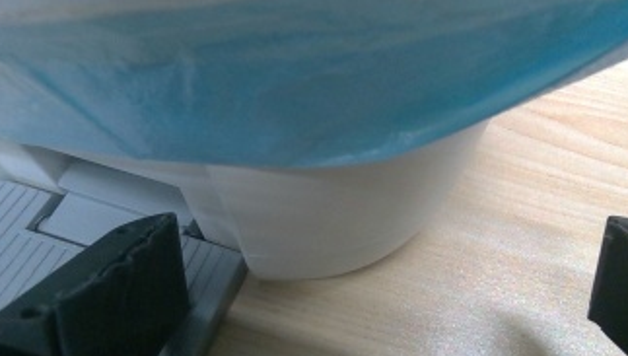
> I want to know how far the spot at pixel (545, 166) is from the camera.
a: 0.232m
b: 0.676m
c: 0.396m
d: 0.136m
d
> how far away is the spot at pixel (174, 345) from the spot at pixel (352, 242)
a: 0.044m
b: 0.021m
a
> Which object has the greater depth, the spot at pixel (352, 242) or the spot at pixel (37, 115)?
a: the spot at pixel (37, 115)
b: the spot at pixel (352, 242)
b
